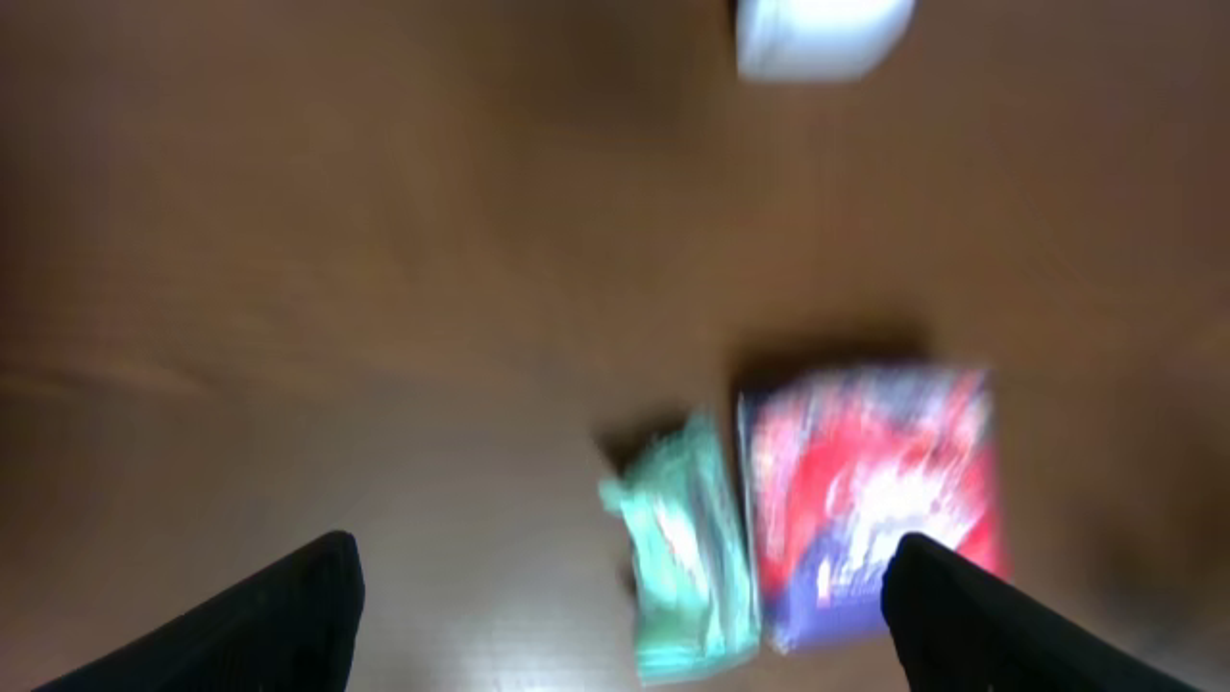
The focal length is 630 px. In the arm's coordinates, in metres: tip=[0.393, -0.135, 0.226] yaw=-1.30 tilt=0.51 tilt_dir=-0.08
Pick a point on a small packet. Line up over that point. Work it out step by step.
Small packet: pixel (673, 500)
Spot straight below the gripper: (530, 418)
Gap right in the image ≈ 0.067 m
Gap up in the image ≈ -0.037 m
Image right, in the arm's axes = (cos(yaw), sin(yaw)) = (cos(-1.30), sin(-1.30)) = (0.267, -0.964)
Image up, in the arm's axes = (-sin(yaw), cos(yaw)) = (0.964, 0.267)
Move = gap right × image right + gap up × image up = 0.067 × (0.267, -0.964) + (-0.037) × (0.964, 0.267) = (-0.018, -0.074) m
Goal = tip + move = (0.393, -0.135) + (-0.018, -0.074) = (0.375, -0.209) m
Distance to move = √((-0.018)² + (-0.074)²) = 0.076 m
Lined up before moving (within 0.02 m)? 0.076 ≥ 0.02, so no
